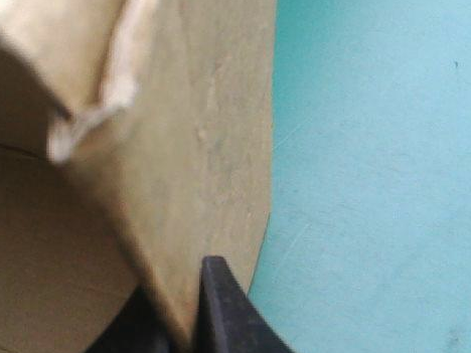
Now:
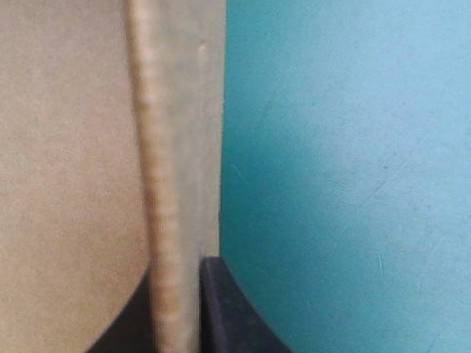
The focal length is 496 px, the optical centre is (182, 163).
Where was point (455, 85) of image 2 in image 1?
[343, 72]
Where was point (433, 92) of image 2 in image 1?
[321, 75]
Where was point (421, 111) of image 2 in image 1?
[307, 91]
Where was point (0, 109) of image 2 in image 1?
out of view
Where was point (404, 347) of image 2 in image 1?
hidden
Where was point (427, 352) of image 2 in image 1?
out of view
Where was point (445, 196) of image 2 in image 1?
[323, 175]
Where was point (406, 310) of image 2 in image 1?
[265, 299]
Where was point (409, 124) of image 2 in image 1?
[294, 101]
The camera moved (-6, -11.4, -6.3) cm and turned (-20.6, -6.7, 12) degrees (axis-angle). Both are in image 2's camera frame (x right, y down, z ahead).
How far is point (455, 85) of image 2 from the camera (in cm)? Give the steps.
In image 1: (343, 72)
Lens distortion: small
Without the rotation = (343, 72) rotated by (20.6, 6.7, -12) degrees = (394, -193)
Shift in y = -193 − 85 = -278 px
Pixels from centre = -193 − 163 = -356 px
Depth = (focal length × move down − pixels from centre × move ahead) / shift = (496 × (-11.4) − (-356) × (-6.3)) / (-278) = (-5654.4 − 2242.8) / (-278) = -7897.2 / (-278) = 28.4 cm
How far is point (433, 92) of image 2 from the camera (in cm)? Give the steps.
In image 1: (321, 75)
Lens distortion: small
Without the rotation = (321, 75) rotated by (20.6, 6.7, -12) degrees = (367, -181)
Shift in y = -181 − 92 = -273 px
Pixels from centre = -181 − 163 = -344 px
Depth = (focal length × move down − pixels from centre × move ahead) / shift = (496 × (-11.4) − (-344) × (-6.3)) / (-273) = (-5654.4 − 2167.2) / (-273) = -7821.6 / (-273) = 28.7 cm
